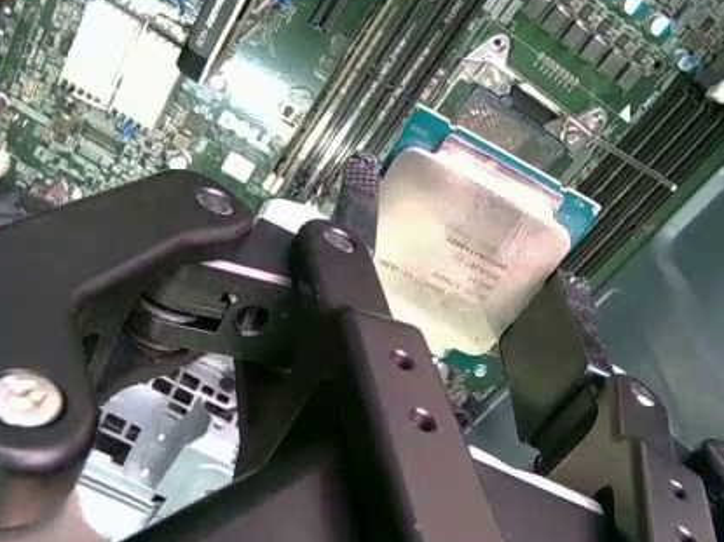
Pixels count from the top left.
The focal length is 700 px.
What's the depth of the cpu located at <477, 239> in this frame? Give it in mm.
143 mm, roughly.
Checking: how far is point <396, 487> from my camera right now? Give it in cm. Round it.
Its depth is about 7 cm.
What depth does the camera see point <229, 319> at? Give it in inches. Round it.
Somewhere near 4 in.
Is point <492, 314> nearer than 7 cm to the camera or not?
No
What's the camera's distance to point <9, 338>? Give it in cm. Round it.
Somewhere near 7 cm.
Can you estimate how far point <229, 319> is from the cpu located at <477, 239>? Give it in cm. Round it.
It comes to 6 cm.
